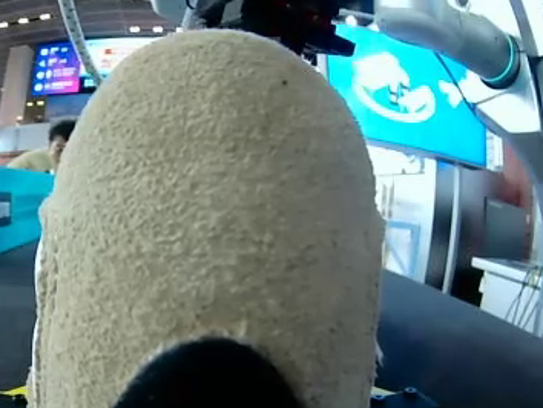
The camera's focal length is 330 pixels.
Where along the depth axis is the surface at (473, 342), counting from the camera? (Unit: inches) The surface at (473, 342) has a depth from the camera of 9.1 inches.
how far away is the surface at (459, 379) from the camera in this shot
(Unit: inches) From where the picture was taken, the surface at (459, 379) is about 6.6 inches away.
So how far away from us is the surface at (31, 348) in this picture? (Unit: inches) The distance from the camera to the surface at (31, 348) is 5.7 inches.
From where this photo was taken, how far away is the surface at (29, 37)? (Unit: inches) The surface at (29, 37) sits 205.3 inches from the camera.
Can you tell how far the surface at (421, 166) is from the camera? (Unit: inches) In camera coordinates, the surface at (421, 166) has a depth of 116.8 inches.
